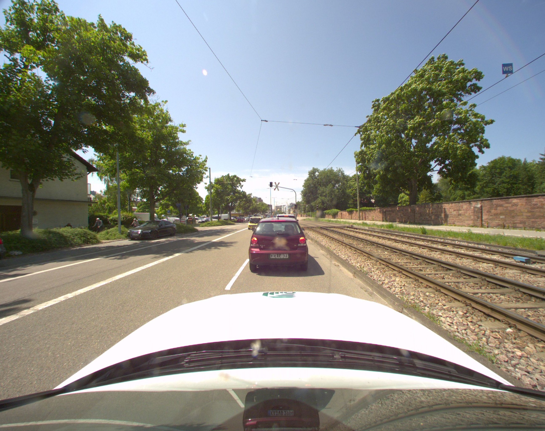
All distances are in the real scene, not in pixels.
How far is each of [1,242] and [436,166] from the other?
31.7 m

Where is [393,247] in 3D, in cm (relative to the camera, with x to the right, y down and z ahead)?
(491, 138, 855)

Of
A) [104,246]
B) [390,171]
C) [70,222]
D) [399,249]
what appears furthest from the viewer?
[390,171]

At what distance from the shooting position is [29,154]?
9.38m

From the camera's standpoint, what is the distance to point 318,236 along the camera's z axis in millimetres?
14663

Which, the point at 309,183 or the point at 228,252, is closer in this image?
the point at 228,252

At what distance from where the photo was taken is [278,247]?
5.29 meters

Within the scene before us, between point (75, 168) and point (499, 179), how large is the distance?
88251 mm

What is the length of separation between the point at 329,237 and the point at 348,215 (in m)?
33.3

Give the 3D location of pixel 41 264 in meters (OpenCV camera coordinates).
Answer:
(-8.67, 1.83, 7.54)

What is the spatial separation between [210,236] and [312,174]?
6256 cm

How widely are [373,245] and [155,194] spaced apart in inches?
823

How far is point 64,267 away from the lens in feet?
22.3

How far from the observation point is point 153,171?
18.4 meters

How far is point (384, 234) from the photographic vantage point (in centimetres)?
1530

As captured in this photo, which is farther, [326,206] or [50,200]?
[326,206]

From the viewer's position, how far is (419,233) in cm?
1299

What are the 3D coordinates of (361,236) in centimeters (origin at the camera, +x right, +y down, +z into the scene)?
(580, 148, 1379)

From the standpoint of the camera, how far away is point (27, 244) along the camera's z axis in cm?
985

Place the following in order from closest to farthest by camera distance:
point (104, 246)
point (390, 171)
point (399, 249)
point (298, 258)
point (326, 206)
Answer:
1. point (298, 258)
2. point (399, 249)
3. point (104, 246)
4. point (390, 171)
5. point (326, 206)

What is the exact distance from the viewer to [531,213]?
11793 millimetres

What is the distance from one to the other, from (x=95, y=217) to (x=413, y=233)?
1130 inches

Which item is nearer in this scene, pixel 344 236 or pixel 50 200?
pixel 344 236
